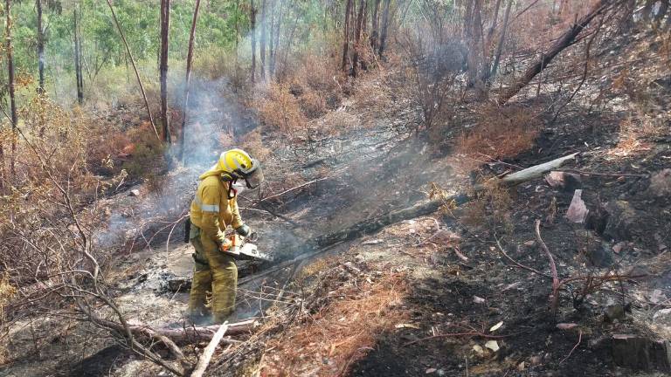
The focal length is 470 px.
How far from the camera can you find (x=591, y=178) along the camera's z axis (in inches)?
213

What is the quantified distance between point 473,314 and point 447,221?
6.35 feet

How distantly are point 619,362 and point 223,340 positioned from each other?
3.01 metres

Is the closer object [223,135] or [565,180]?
[565,180]

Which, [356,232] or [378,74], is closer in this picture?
[356,232]

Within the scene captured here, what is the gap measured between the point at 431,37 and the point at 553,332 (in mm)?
6579

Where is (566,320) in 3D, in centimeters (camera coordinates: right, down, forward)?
(161, 92, 331)

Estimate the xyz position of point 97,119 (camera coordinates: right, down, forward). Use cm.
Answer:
(-685, -200, 1365)

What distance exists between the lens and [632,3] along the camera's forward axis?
4.34 metres

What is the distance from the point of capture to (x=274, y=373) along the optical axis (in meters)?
3.46

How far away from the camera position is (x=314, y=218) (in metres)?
6.95

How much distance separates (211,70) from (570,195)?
11.8 m

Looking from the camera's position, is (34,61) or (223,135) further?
(34,61)

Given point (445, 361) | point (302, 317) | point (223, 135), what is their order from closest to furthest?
point (445, 361)
point (302, 317)
point (223, 135)

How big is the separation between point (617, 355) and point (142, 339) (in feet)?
12.3

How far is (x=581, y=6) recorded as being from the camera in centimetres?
933

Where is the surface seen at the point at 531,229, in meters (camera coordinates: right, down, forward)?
(2.05, 0.42, 4.95)

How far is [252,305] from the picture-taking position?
5.02 m

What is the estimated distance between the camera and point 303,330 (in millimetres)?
3891

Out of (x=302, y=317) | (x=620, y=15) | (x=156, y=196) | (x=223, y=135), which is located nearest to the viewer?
(x=302, y=317)

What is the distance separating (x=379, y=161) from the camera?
26.1ft

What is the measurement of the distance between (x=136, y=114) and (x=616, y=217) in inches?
500

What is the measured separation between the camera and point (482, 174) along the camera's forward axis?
248 inches
